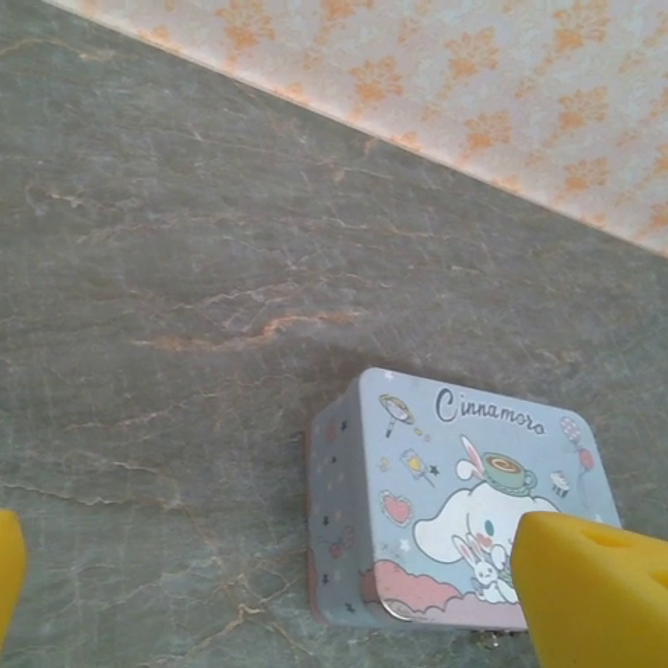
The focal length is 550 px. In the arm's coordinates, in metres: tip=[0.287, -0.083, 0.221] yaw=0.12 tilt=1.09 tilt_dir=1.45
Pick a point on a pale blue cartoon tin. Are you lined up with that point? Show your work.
Pale blue cartoon tin: at (426, 469)
Where the gripper would land if lowered vertically: (84, 634)
Offset right in the image ≈ 0.151 m
Offset up in the image ≈ 0.076 m
Image right, in the arm's axes = (cos(yaw), sin(yaw)) = (cos(0.12), sin(0.12)) = (0.993, 0.120)
Image up, in the arm's axes = (-sin(yaw), cos(yaw)) = (-0.120, 0.993)
Move = offset right · image right + offset up · image up = 0.151 · (0.993, 0.120) + 0.076 · (-0.120, 0.993) = (0.141, 0.094) m
New position = tip + move = (0.287, -0.083) + (0.141, 0.094) = (0.428, 0.011) m
Length of the move = √(0.141² + 0.094²) = 0.169 m
Lined up (within 0.02 m)? 0.169 ≥ 0.02, so no
